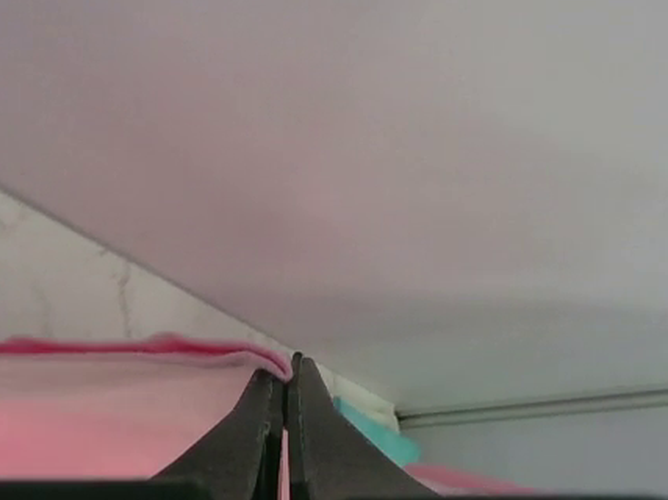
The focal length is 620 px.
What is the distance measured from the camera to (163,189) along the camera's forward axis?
21.99 inches

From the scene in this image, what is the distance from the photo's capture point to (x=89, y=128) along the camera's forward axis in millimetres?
487

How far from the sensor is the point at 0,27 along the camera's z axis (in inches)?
15.77

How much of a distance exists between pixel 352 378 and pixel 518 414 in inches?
11.54

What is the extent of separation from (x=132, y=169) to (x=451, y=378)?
0.64 m

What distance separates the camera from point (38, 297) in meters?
0.57

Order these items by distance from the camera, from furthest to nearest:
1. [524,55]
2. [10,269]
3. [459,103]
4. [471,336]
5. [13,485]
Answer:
[471,336], [10,269], [459,103], [524,55], [13,485]

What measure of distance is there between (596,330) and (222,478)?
790mm

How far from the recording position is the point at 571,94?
43.5 cm

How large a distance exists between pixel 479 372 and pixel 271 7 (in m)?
0.70

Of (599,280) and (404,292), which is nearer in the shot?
(599,280)

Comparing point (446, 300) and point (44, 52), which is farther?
point (446, 300)

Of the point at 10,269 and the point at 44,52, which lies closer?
the point at 44,52

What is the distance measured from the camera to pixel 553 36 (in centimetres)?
39.3

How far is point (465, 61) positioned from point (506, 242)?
24.3 cm

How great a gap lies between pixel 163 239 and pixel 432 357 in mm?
446

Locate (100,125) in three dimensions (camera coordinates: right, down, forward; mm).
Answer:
(-187, -99, 484)

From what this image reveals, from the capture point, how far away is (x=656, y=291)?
0.68 m

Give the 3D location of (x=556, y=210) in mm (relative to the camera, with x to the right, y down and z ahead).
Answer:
(195, -34, 558)

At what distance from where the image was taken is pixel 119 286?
2.153ft

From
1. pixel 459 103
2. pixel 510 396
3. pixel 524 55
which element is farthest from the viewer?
pixel 510 396

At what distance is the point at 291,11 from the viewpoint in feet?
1.26

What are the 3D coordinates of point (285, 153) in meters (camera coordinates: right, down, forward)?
(-0.040, -0.078, 0.505)
